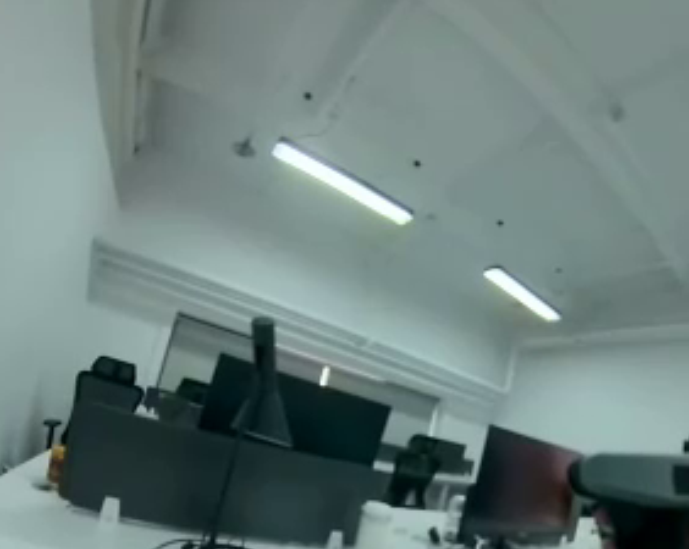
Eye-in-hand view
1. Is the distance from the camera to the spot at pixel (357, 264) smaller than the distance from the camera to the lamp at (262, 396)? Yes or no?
No
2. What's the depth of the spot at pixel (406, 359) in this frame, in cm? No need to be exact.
415cm
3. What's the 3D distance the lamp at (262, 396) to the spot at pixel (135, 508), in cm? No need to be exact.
43cm
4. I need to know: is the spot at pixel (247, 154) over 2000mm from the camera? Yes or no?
Yes
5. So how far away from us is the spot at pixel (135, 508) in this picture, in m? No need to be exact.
0.70m
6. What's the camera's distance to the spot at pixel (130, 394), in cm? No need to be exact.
257cm
